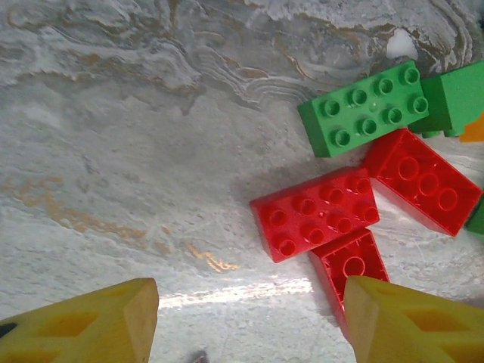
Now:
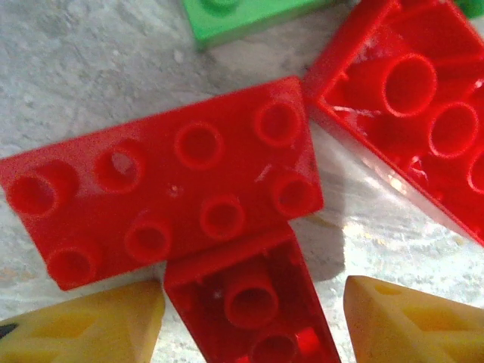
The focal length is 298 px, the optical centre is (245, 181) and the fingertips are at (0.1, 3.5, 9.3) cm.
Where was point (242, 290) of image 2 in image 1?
[350, 259]
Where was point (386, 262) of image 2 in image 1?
[407, 254]
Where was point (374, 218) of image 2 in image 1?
[398, 230]
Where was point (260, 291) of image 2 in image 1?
[357, 260]
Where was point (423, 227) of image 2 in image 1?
[423, 233]
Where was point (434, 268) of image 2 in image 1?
[433, 257]
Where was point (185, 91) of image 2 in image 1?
[310, 173]
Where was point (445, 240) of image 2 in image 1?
[436, 241]
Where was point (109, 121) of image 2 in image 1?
[278, 188]
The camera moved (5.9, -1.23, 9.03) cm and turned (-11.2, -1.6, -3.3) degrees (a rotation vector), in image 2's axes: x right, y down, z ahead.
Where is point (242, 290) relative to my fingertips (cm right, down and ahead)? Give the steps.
Same point in image 1: (350, 259)
Lens distortion: small
Without the rotation = (350, 259) rotated by (11.2, 1.6, 3.3) degrees = (353, 205)
Shift in x = 353 - 242 = 111 px
Pixels from centre = 353 - 245 = 108 px
Depth = (focal length * move right - pixels from centre * move ahead) / shift = (298 * 5.9 - 108 * 9.03) / 111 = (1758.2 - 975.24) / 111 = 782.96 / 111 = 7.1 cm
Right of the camera = (x - centre x) * depth / focal length = (242 - 245) * 7.1 / 298 = -0.1 cm
Down from the camera = (y - centre y) * depth / focal length = (290 - 181) * 7.1 / 298 = 2.6 cm
From the fingertips = (right, down, depth) - fingertips = (-0.1, 2.6, 7.1) - (0.1, 3.5, 9.3) = (-0.2, -0.9, -2.2) cm
Between the fingers? maybe
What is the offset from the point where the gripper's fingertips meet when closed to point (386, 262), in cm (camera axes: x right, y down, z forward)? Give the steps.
Same point in image 1: (407, 254)
Lens distortion: small
Without the rotation = (407, 254) rotated by (11.2, 1.6, 3.3) degrees = (410, 204)
Shift in y = 204 - 262 = -58 px
Pixels from centre = 204 - 181 = 23 px
Depth = (focal length * move down - pixels from centre * move ahead) / shift = (298 * (-1.23) - 23 * 9.03) / (-58) = (-366.54 - 207.69) / (-58) = -574.23 / (-58) = 9.9 cm
Right of the camera = (x - centre x) * depth / focal length = (386 - 245) * 9.9 / 298 = 4.7 cm
Down from the camera = (y - centre y) * depth / focal length = (262 - 181) * 9.9 / 298 = 2.7 cm
From the fingertips = (right, down, depth) - fingertips = (4.7, 2.7, 9.9) - (0.1, 3.5, 9.3) = (4.6, -0.8, 0.6) cm
Between the fingers? maybe
